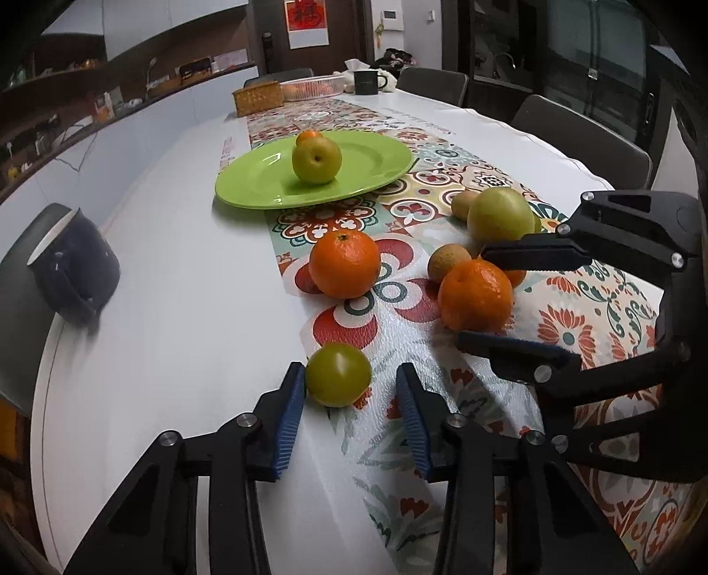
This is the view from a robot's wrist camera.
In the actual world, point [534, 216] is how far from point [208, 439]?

around 24.6 cm

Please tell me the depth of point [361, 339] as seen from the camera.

around 14.4 cm

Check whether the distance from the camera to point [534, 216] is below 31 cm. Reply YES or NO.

YES

